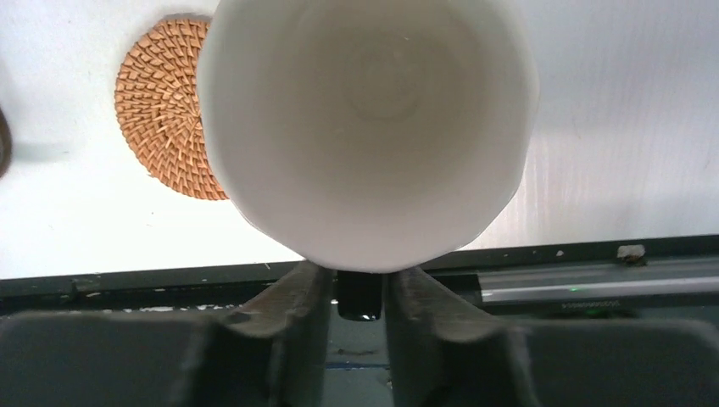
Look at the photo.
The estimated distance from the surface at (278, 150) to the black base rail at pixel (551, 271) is 20.9 centimeters.
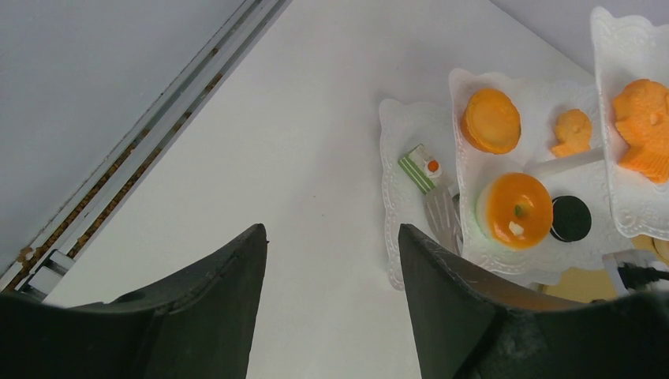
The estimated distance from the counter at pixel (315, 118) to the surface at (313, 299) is 22.6 centimeters.
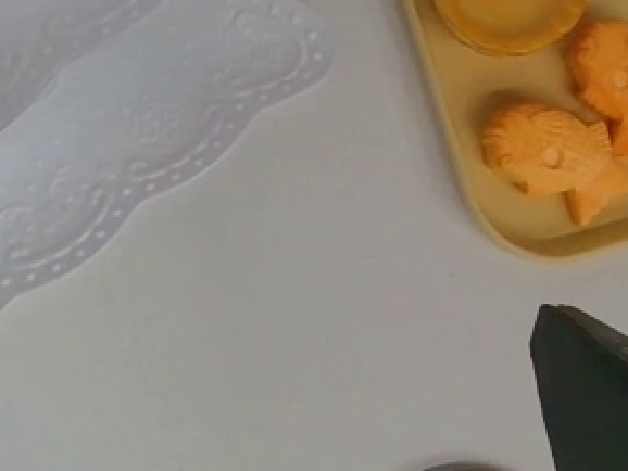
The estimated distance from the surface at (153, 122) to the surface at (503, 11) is 14.2 centimeters.
